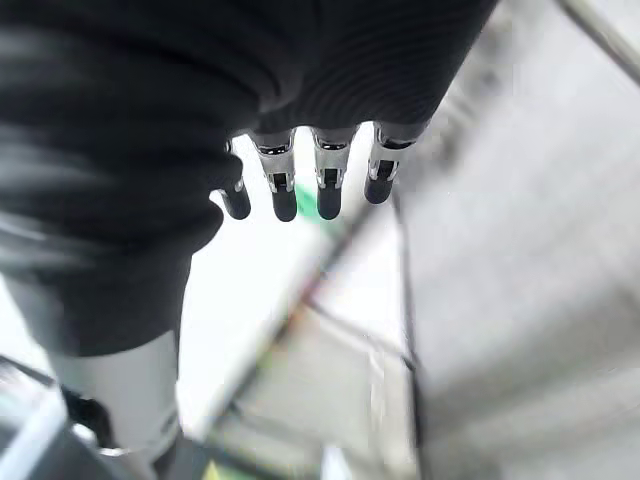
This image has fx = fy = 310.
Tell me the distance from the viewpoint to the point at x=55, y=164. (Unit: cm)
Close to 4.2cm.
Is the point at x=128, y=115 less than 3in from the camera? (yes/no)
Yes.
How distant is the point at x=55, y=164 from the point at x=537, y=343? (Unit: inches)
It comes to 42.4in.
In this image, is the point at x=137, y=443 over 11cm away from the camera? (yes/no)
No.
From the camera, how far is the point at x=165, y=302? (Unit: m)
Close to 0.060m.
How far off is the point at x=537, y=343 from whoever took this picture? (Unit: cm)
The depth is 85.6cm.
